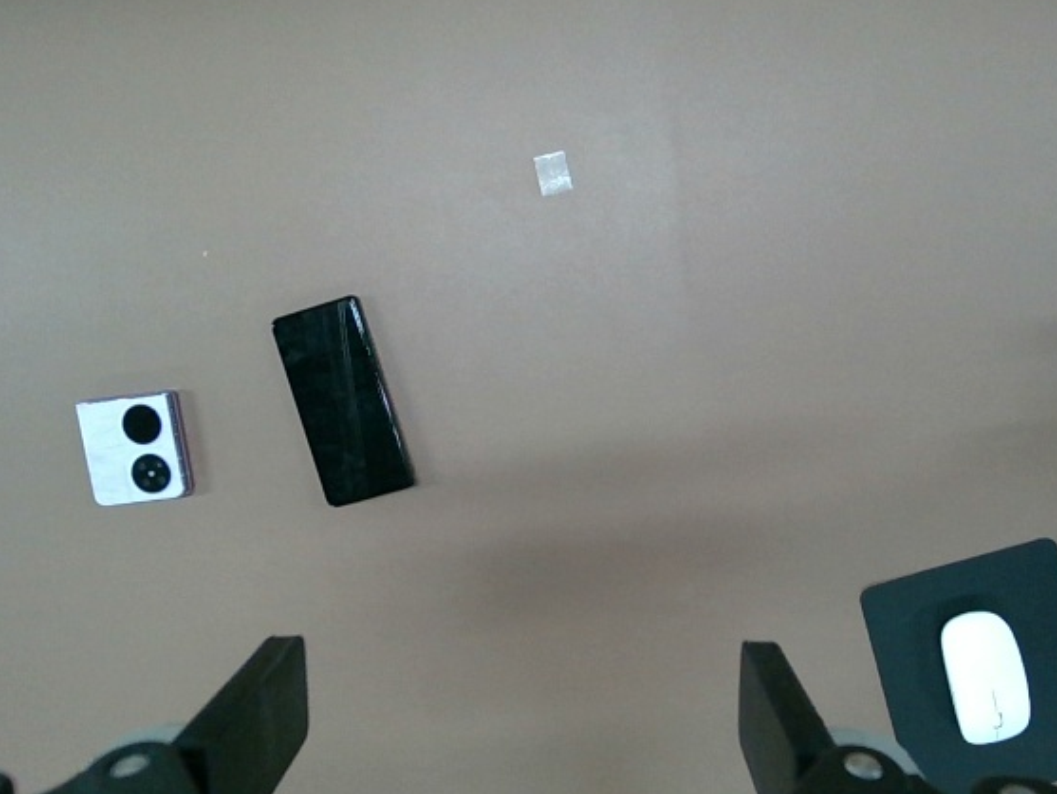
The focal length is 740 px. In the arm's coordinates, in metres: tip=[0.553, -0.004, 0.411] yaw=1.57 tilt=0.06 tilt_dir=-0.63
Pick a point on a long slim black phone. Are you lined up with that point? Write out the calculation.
Long slim black phone: pixel (348, 416)
Spot straight below the gripper: (577, 385)
Gap right in the image ≈ -0.180 m
Gap up in the image ≈ -0.021 m
Image right, in the arm's axes = (cos(yaw), sin(yaw)) = (cos(1.57), sin(1.57)) = (0.001, 1.000)
Image up, in the arm's axes = (-sin(yaw), cos(yaw)) = (-1.000, 0.001)
Move = gap right * image right + gap up * image up = -0.180 * (0.001, 1.000) + (-0.021) * (-1.000, 0.001) = (0.021, -0.180) m
New position = tip + move = (0.553, -0.004) + (0.021, -0.180) = (0.574, -0.184) m
Length of the move = sqrt(0.021^2 + (-0.180)^2) = 0.181 m
Lined up (within 0.02 m)? 0.181 >= 0.02, so no
